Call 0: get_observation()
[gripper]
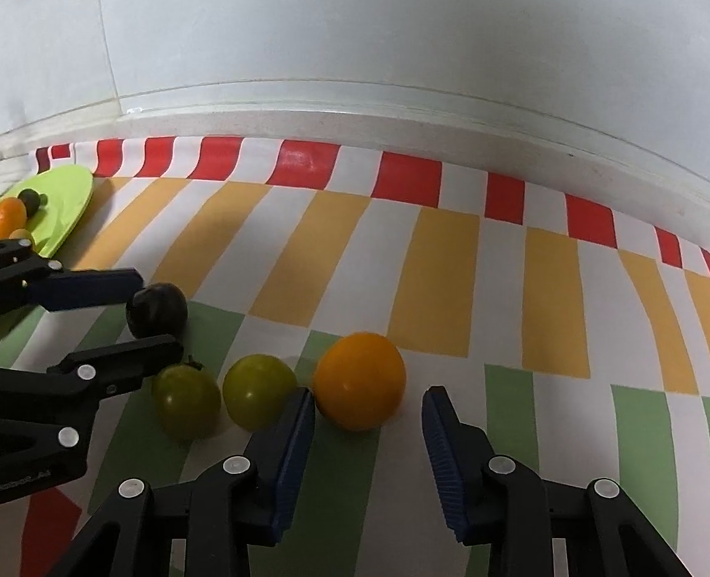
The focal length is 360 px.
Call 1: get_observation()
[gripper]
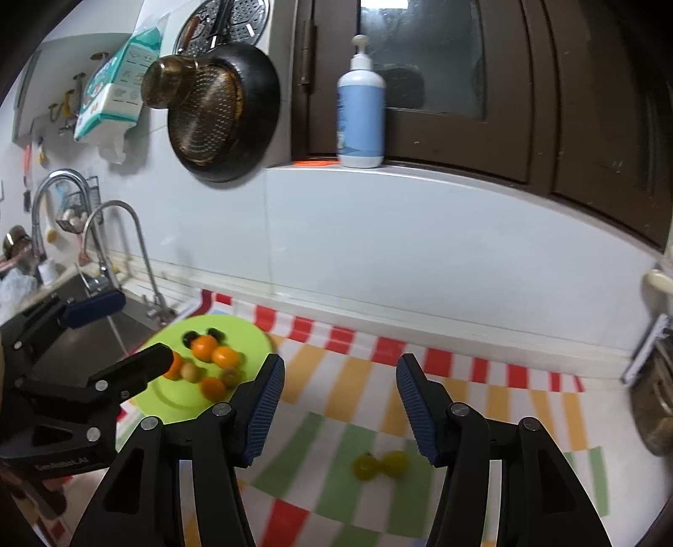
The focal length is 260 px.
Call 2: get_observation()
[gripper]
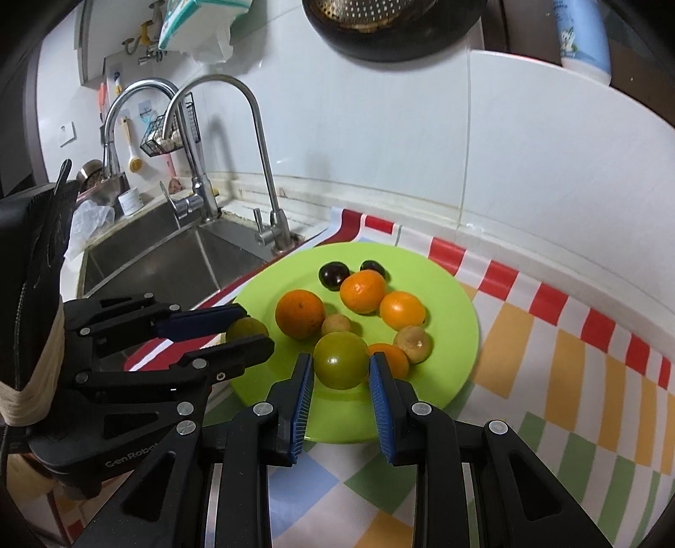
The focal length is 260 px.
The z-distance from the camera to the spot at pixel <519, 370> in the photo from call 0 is 146 mm.
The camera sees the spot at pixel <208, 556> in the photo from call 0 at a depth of 47 mm.
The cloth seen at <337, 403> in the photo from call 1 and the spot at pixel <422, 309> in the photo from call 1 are 174 mm apart.
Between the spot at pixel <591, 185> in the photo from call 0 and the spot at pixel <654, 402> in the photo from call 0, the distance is 160 mm.
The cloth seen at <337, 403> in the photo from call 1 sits 295 mm from the camera.
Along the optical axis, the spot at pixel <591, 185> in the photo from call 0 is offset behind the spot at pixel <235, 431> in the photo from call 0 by 89 mm.
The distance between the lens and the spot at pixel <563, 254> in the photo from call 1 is 246 mm.
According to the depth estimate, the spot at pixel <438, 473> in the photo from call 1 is 208 mm from the camera.
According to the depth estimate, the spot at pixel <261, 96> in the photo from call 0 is 243 mm from the camera.
